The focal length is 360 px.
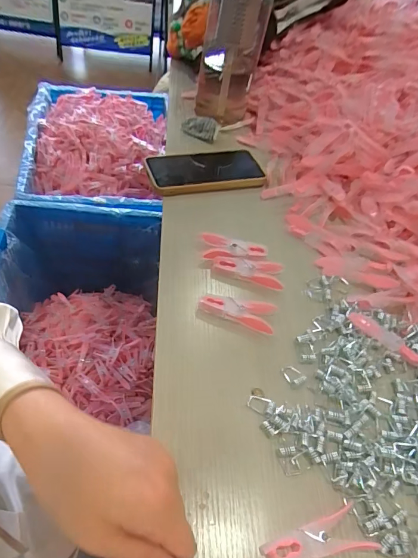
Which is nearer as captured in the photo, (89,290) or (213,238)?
(213,238)

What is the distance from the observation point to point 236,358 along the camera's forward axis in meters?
0.340

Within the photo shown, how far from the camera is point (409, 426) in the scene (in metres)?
0.320

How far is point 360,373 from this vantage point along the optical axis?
351 mm

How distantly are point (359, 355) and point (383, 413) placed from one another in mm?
61

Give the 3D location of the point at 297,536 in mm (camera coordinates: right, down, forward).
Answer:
(65, 185, 228)

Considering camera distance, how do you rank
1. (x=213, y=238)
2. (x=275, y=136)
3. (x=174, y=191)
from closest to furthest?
1. (x=213, y=238)
2. (x=174, y=191)
3. (x=275, y=136)

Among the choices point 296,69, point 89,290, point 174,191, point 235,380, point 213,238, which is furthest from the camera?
point 89,290

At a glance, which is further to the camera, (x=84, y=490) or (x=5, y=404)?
(x=5, y=404)

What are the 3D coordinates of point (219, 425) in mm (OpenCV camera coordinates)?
(9, 128, 291)

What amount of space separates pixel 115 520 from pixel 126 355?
709mm

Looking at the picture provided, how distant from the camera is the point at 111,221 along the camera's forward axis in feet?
3.342

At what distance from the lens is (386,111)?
0.602 meters

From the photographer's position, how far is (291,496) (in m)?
0.258

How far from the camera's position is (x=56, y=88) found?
1.357 meters

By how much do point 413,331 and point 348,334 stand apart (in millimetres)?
68

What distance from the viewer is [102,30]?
244.0 cm

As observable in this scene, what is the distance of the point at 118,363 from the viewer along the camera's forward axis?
2.716 ft

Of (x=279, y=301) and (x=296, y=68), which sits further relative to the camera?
(x=296, y=68)

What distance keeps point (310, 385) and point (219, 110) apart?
469mm

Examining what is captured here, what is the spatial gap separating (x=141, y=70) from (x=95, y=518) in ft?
8.960

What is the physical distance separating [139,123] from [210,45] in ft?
2.454

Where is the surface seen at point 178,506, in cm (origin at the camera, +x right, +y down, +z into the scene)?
(-1.6, 12.5, 17.2)
